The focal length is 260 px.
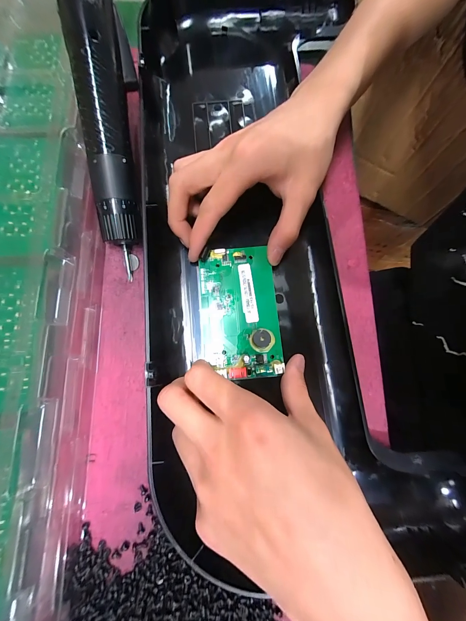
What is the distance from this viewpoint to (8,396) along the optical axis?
0.180 meters

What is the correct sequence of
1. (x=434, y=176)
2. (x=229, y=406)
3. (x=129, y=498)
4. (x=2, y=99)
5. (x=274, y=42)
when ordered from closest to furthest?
(x=229, y=406), (x=129, y=498), (x=2, y=99), (x=274, y=42), (x=434, y=176)

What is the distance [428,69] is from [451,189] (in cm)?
17.3

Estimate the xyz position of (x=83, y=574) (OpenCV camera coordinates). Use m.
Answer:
(-0.099, 0.175, 0.170)

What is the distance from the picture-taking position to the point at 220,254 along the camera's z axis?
0.220 m

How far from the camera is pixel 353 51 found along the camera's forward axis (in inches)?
7.72

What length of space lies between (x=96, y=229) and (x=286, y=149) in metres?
0.162

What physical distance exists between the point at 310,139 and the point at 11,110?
257 mm

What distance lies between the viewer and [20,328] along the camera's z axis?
191 millimetres

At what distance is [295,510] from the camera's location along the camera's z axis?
113 millimetres

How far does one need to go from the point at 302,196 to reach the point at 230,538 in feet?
0.710

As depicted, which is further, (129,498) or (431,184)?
(431,184)

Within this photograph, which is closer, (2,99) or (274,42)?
(2,99)

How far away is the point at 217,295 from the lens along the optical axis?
0.692 ft

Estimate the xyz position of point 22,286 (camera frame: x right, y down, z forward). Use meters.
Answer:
(-0.157, -0.017, 0.197)

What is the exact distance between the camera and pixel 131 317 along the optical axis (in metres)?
0.218

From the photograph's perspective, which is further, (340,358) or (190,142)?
(190,142)

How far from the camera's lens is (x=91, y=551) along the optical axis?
0.176 meters

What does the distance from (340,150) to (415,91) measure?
0.656 ft

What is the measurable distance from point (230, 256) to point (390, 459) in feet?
0.616

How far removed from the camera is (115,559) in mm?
176

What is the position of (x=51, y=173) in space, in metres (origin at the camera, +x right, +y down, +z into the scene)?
(-0.149, -0.113, 0.220)

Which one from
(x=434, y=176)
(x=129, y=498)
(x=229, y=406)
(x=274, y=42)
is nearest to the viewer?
(x=229, y=406)
